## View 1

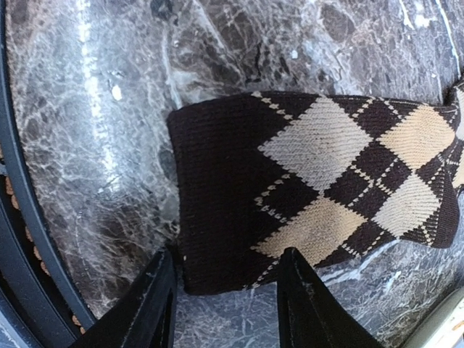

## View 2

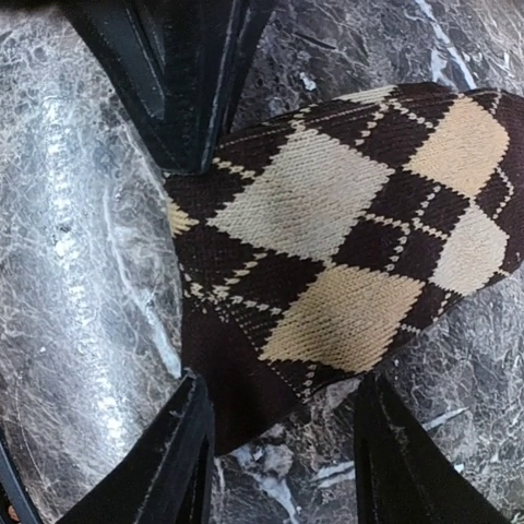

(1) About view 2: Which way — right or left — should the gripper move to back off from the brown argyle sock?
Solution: left
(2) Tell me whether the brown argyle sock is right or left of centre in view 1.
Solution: right
